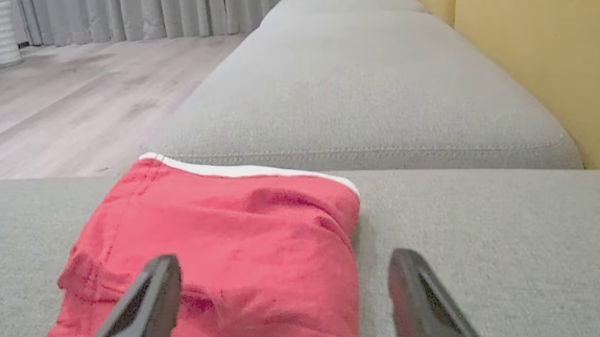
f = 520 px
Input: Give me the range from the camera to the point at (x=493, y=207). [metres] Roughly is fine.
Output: Roughly 0.37m.
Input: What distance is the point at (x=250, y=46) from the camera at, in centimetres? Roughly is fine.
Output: Roughly 120cm.
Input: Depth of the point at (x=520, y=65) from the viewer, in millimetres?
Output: Roughly 937mm.
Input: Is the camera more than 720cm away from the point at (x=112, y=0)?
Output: No.
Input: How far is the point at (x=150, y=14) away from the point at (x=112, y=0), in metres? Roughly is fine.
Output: Roughly 0.29m.
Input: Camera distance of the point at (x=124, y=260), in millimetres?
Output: Roughly 249mm.
